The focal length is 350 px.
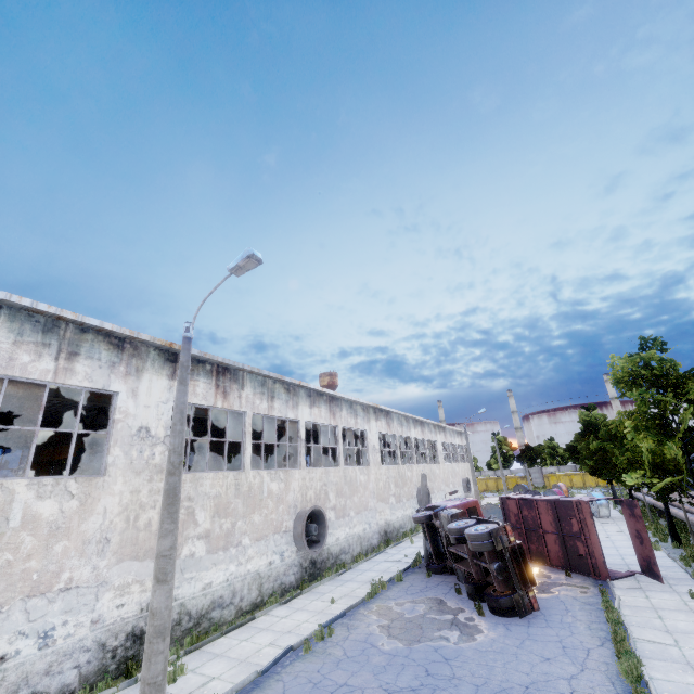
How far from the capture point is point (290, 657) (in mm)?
10234

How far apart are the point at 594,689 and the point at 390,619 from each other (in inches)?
250

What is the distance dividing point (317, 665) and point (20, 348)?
12058 millimetres

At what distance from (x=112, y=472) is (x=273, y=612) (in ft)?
27.7

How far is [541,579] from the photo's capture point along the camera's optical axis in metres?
15.4

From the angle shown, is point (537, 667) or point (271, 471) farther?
point (271, 471)

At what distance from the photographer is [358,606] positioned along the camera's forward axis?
45.2ft

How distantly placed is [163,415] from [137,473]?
2.07 metres

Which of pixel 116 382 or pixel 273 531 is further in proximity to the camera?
pixel 273 531

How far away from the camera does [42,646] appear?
8.61 meters

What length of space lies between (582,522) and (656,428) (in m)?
5.51

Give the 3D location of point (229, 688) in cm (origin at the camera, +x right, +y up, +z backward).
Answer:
(-303, -878, -894)

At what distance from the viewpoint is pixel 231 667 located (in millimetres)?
9922

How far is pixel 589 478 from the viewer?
193 ft

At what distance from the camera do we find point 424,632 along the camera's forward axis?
11.2 m

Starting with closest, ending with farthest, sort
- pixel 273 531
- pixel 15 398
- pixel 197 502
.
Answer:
pixel 197 502 → pixel 273 531 → pixel 15 398

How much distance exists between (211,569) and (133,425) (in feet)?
20.3

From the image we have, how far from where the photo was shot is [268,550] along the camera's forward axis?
15.5 metres

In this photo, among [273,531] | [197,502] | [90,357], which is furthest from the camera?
[273,531]

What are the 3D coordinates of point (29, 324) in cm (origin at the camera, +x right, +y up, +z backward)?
(-902, 63, -987)

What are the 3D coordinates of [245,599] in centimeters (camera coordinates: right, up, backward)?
(-406, -1009, -1388)

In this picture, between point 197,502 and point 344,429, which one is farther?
point 344,429

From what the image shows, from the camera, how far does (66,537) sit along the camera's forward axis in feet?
31.1
